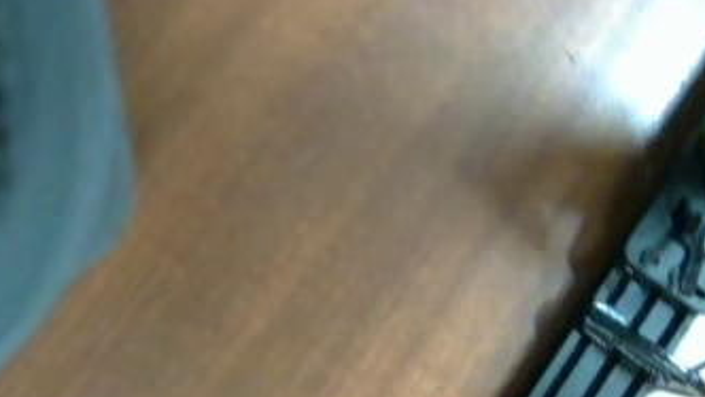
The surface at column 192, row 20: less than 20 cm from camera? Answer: No
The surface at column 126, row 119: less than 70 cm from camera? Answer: Yes
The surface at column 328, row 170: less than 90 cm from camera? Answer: Yes
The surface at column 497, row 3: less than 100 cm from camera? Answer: Yes
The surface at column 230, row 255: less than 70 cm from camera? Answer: Yes
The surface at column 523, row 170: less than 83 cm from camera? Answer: Yes
